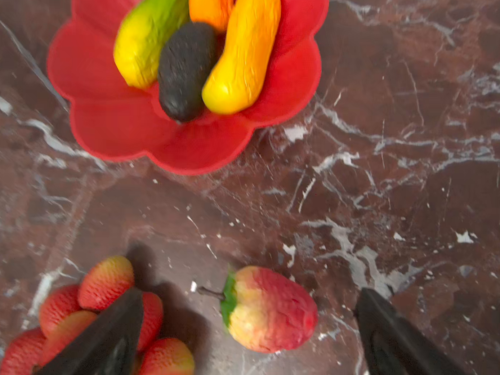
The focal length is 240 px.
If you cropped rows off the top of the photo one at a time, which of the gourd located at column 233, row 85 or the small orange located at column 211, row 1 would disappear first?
the small orange

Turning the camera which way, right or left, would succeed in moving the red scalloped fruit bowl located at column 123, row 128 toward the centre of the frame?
left

